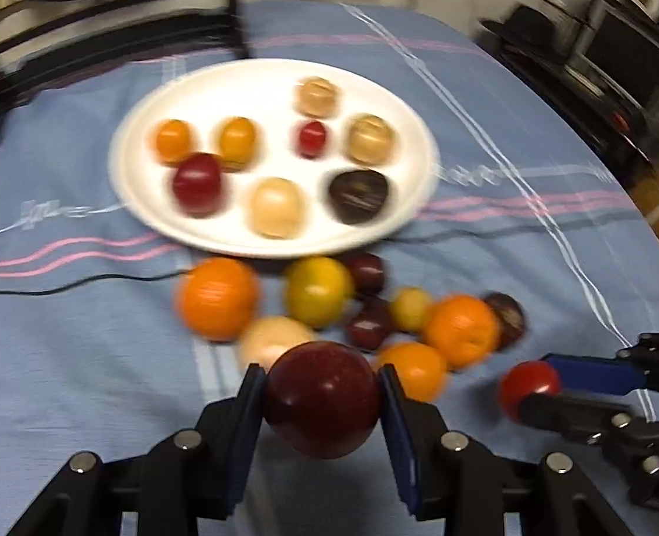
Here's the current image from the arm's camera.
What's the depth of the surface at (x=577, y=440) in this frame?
about 10.5 cm

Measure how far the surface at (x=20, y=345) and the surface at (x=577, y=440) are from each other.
about 30.5 cm

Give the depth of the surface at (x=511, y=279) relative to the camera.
about 25.0 cm

